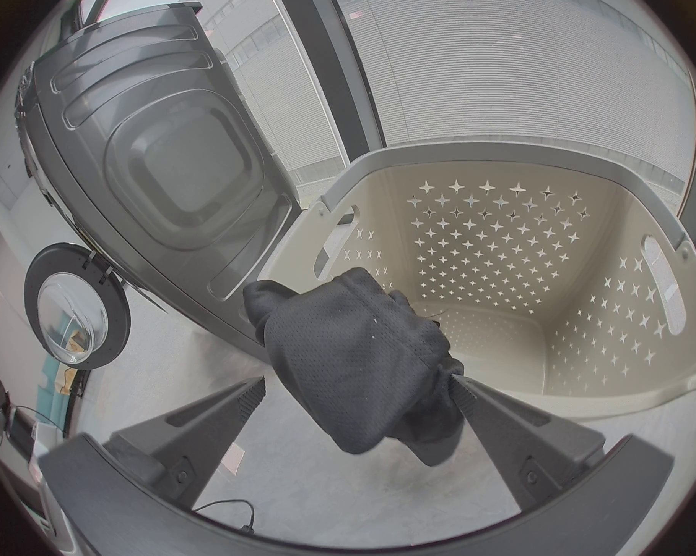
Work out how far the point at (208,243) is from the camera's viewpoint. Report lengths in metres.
Around 0.307 metres.

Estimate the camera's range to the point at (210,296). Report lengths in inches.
Around 12.3 inches.

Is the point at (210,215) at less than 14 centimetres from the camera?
No.

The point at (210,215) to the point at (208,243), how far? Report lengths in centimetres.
Around 5.0 centimetres.

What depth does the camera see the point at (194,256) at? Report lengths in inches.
Around 11.1 inches.

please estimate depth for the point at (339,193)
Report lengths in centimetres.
Around 22.3 centimetres.

